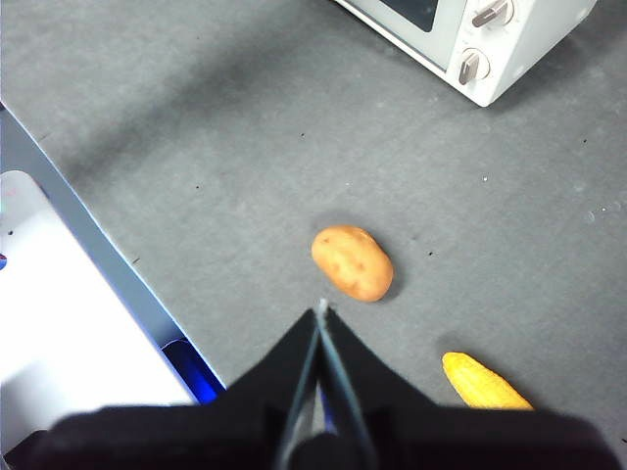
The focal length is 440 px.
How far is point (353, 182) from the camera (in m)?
0.523
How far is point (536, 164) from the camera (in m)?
0.522
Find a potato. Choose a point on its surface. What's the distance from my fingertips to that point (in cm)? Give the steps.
Where the fingertips would meet: pixel (320, 318), depth: about 13.4 cm
Potato: pixel (347, 254), depth: about 43.6 cm
Ahead = object depth - fingertip depth = 43.6 - 13.4 = 30.2 cm
Right of the fingertips: about 2.6 cm
Down from the fingertips: about -0.5 cm
Total distance = sqrt(ahead^2 + right^2 + down^2) = sqrt(30.2^2 + 2.6^2 + (-0.5)^2) = 30.3 cm
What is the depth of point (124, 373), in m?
0.447
